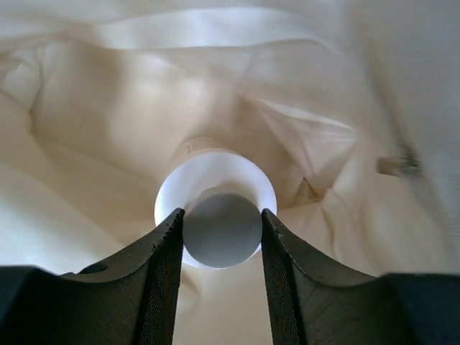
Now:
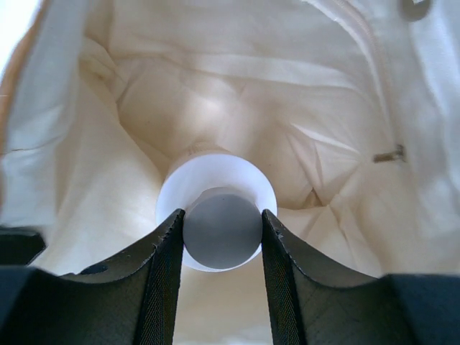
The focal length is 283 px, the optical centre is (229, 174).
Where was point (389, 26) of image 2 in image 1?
out of view
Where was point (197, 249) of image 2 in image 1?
moved
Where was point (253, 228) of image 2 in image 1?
moved
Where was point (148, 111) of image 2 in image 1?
[75, 114]
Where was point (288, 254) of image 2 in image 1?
on the gripper
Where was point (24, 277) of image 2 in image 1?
on the gripper
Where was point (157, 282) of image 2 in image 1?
on the gripper
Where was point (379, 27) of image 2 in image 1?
out of view
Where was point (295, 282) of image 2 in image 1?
on the gripper
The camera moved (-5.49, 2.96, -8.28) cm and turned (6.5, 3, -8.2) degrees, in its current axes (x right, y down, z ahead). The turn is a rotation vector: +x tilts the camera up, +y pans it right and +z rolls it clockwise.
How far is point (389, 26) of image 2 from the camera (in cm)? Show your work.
In image 1: out of view, so can't triangulate
Depth by eye ~ 15.0 cm
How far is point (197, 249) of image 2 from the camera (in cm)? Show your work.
In image 1: it moved, so can't triangulate
Depth by eye ~ 12.7 cm
